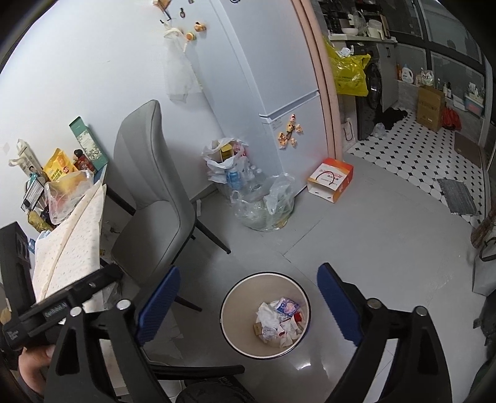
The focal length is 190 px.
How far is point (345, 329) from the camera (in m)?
0.067
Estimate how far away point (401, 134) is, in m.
1.266
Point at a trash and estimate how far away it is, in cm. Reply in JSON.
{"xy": [264, 207], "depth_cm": 101.3}
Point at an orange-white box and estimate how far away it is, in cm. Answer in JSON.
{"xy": [331, 178], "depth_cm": 106.6}
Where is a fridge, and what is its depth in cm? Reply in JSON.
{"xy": [255, 67], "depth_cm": 62.7}
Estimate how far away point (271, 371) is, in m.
0.624
